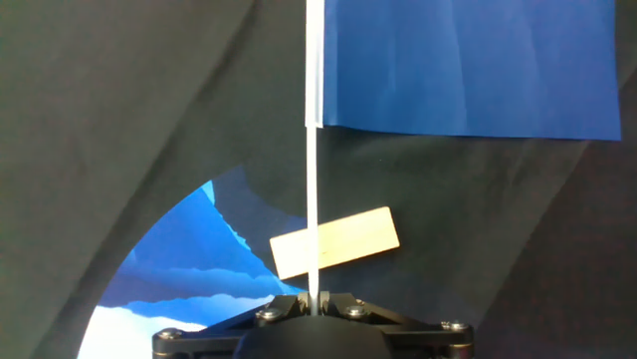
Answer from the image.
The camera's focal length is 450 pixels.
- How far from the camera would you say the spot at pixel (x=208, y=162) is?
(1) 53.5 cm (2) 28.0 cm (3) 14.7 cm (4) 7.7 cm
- 2
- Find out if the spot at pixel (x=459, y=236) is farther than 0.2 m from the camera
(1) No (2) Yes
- 2
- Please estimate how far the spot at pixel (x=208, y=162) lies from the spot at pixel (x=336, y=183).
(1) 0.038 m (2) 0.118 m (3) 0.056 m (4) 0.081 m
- 4
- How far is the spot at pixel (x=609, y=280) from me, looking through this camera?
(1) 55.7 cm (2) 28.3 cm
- 2
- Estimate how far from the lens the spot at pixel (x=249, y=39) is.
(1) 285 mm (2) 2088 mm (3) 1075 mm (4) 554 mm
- 1
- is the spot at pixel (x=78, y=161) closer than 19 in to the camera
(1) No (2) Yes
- 2
